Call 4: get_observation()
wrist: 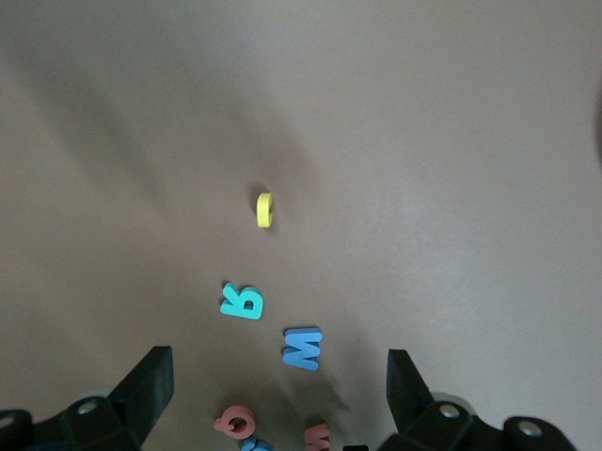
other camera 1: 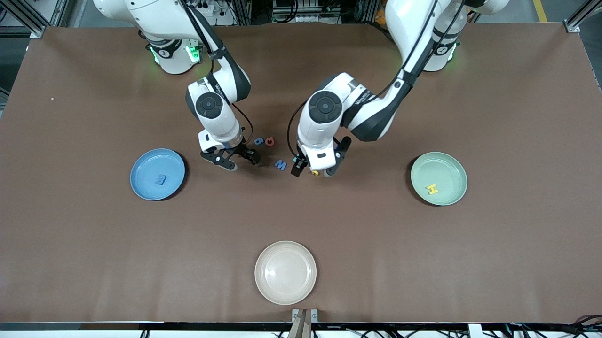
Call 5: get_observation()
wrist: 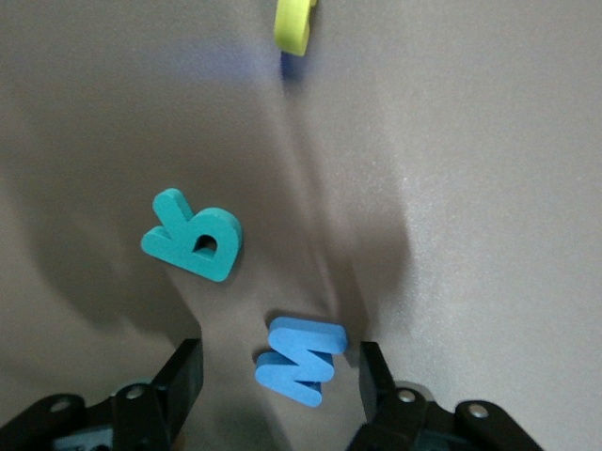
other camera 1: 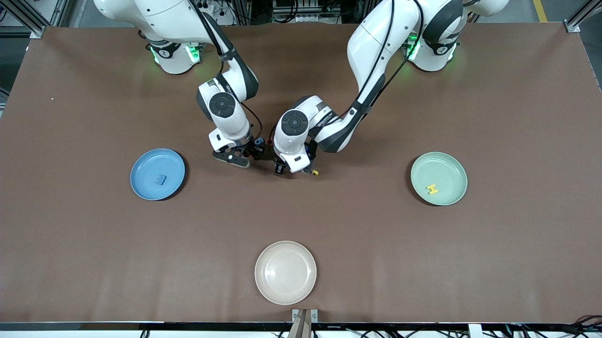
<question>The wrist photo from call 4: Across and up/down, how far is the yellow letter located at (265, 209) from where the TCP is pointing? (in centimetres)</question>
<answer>left 1.7, up 6.7</answer>
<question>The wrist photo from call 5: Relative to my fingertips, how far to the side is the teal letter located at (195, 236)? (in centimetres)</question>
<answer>left 2.9</answer>
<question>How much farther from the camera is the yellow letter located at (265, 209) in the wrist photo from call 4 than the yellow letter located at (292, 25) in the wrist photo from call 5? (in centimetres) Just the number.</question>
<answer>16.8</answer>
